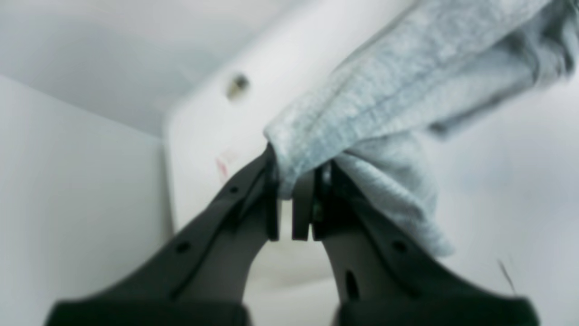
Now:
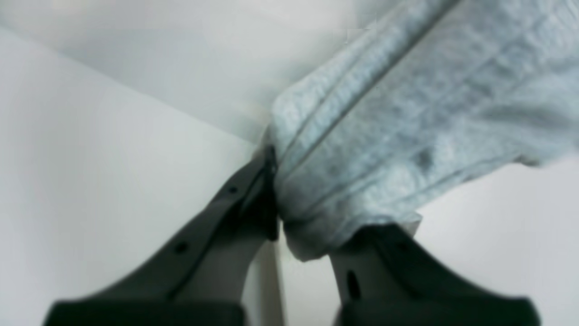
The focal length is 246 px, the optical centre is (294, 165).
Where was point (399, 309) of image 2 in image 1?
on the gripper
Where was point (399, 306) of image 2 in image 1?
on the gripper
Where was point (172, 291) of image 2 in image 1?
on the gripper
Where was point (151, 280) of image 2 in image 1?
on the gripper
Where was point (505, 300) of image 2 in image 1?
on the gripper
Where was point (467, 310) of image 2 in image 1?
on the gripper
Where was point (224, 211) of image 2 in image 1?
on the gripper
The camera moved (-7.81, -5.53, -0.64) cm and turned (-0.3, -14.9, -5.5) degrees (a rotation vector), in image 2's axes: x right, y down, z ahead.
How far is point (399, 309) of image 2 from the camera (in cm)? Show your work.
In image 1: it moves with the camera, so can't triangulate
Depth by eye ≈ 4.1 cm
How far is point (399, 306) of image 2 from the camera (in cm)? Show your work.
In image 1: it moves with the camera, so can't triangulate
Depth by eye ≈ 4.1 cm
